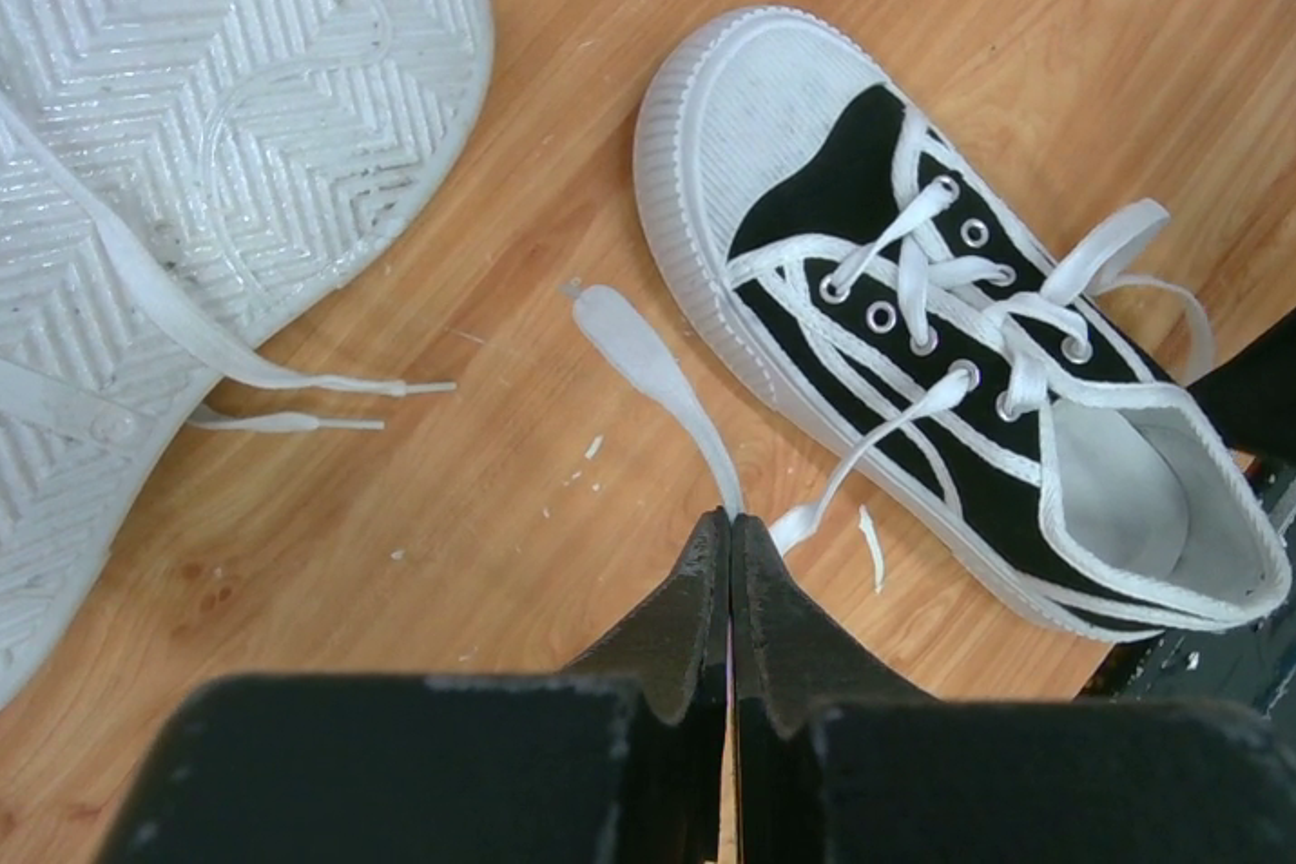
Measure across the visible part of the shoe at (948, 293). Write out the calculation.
True size ≈ 23.1 cm
Opposite edges: (669, 60), (1290, 577)
Size in the image = √((1290 − 669)² + (577 − 60)²) = 808 px
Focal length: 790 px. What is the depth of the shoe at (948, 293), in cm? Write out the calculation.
Distance = focal length × true size / size in the image = 790 × 23.1 / 808 = 22.6 cm
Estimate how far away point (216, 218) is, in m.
0.178
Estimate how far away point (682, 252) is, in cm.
23.0
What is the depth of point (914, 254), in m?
0.219
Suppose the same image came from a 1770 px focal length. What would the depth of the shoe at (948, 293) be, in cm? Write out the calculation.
Distance = focal length × true size / size in the image = 1770 × 23.1 / 808 = 50.6 cm
